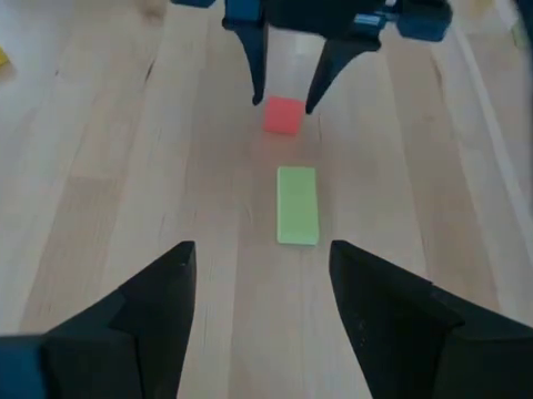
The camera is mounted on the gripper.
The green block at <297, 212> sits 11.0 in from the camera.
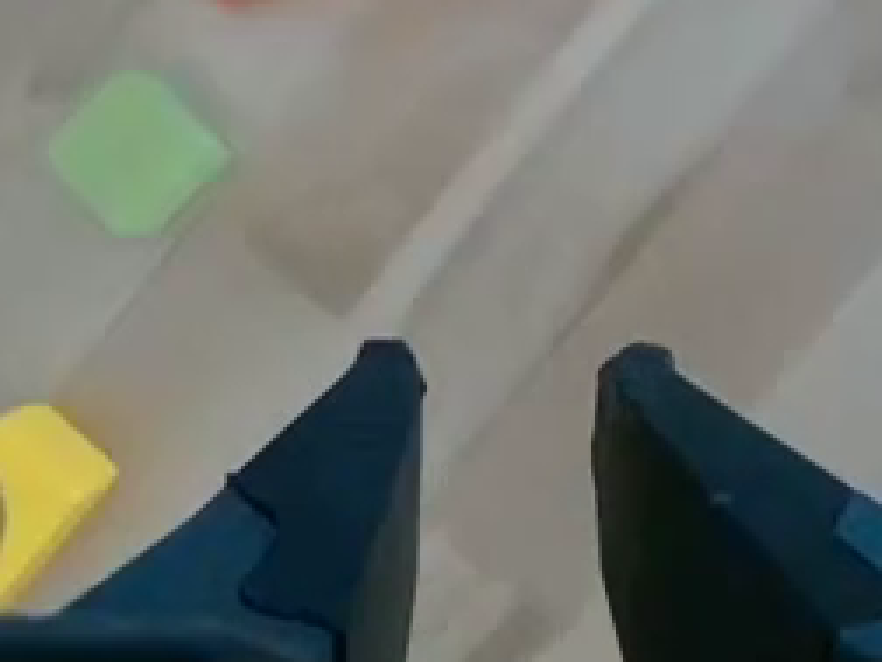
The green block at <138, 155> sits 11.9 in from the camera.
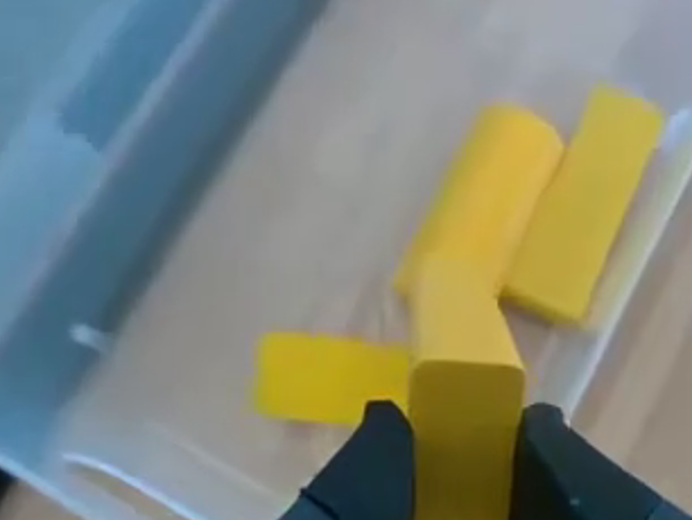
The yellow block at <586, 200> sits 8.8 in from the camera.
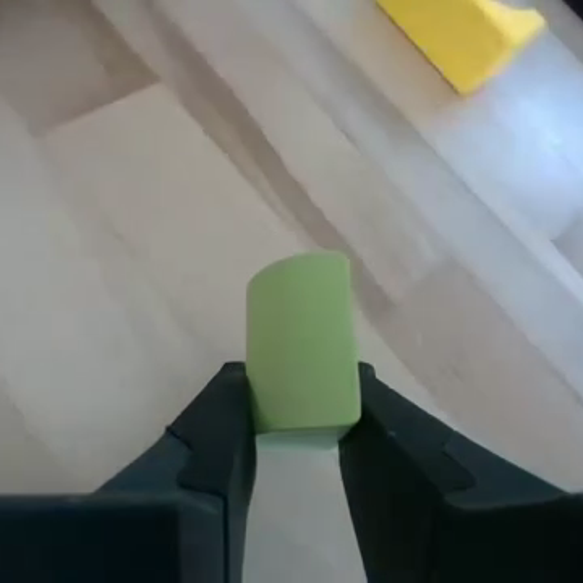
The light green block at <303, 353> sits 3.6 in from the camera.
